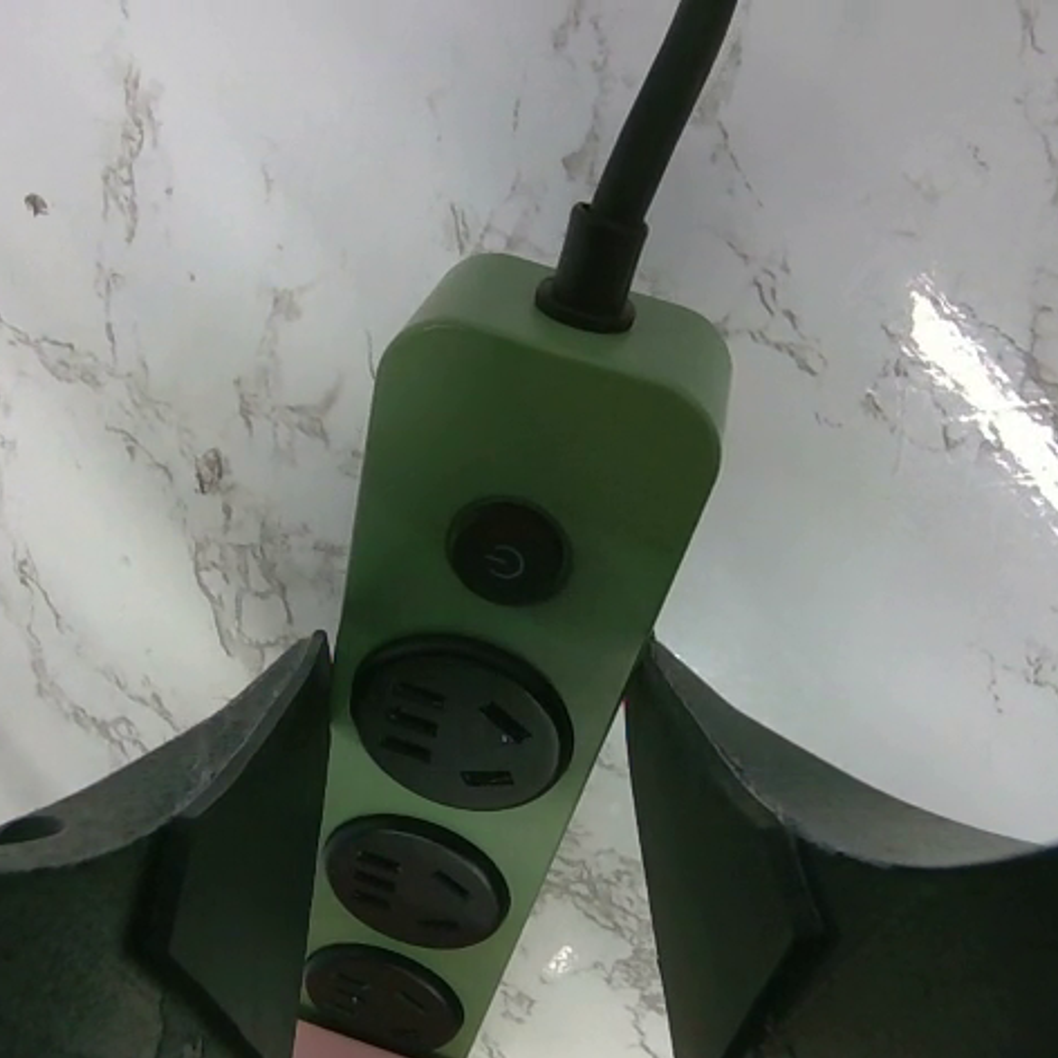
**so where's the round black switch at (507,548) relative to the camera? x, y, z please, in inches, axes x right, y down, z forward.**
(0.1, 0.0, 4.6)

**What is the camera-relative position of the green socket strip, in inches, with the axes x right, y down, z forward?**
(0.1, -0.7, 4.2)

